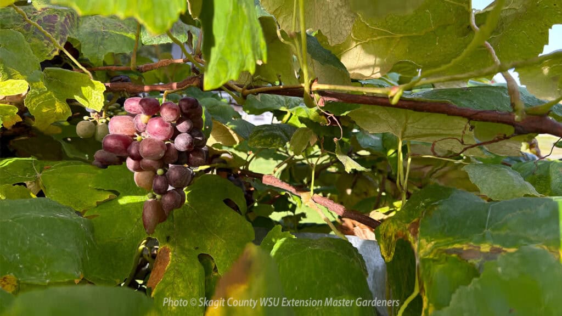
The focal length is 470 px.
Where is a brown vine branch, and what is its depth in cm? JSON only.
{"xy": [314, 198], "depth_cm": 40.6}
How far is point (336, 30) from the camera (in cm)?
31.3
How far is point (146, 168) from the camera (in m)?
0.338
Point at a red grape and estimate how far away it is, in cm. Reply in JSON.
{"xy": [152, 215], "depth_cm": 33.4}
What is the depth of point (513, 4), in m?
0.324
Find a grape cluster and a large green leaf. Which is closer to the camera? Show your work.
Grape cluster: at (157, 151), depth ≈ 33.0 cm
Large green leaf: at (318, 277), depth ≈ 29.6 cm
Compare the depths: 29.6 < 33.0
Closer: large green leaf
